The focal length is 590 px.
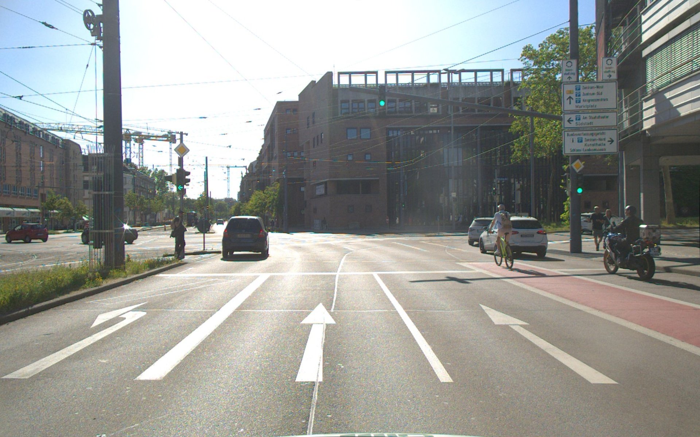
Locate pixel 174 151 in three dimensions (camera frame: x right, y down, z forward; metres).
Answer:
(-6.81, -2.26, 22.09)

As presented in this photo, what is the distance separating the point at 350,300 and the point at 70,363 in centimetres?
552

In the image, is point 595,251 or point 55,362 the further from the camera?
point 595,251

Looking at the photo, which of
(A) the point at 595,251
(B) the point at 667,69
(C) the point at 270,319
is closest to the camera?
(C) the point at 270,319

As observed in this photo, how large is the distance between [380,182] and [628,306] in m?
69.1

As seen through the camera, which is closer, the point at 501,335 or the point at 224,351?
the point at 224,351

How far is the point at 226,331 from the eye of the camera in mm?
7896

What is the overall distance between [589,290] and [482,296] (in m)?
2.49

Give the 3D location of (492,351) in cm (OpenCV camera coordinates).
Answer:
(158, 150, 678)

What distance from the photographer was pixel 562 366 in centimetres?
607

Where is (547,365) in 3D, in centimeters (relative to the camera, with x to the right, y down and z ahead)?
(200, 149, 613)

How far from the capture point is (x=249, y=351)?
22.0 feet

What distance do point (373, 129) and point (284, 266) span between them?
62418mm

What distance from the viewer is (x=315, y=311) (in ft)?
31.3

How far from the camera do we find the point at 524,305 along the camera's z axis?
10119 millimetres

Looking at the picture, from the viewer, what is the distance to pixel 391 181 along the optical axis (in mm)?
79171

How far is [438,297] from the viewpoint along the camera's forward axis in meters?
11.2

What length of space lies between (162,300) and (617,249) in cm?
1114

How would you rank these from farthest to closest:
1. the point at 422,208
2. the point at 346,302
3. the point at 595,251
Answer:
the point at 422,208 → the point at 595,251 → the point at 346,302

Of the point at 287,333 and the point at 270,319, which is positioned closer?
the point at 287,333

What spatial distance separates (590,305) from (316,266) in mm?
9439

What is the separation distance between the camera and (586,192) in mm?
78589

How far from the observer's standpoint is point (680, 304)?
10.1 meters
